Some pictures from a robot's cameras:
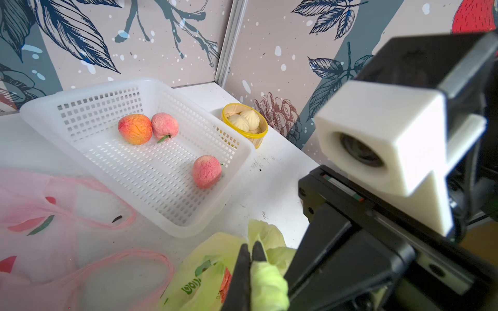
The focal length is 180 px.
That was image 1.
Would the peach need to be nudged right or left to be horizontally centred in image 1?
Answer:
right
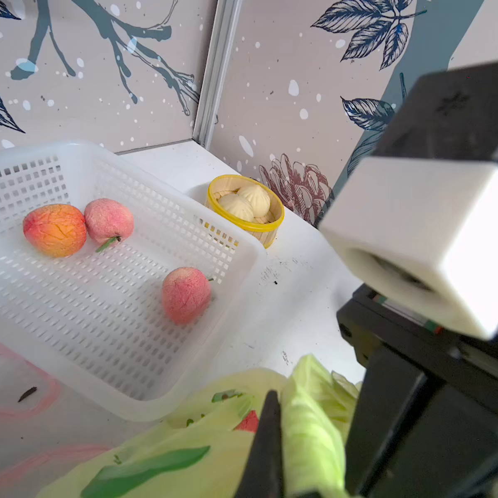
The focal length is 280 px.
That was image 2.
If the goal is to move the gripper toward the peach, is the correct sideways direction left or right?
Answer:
left
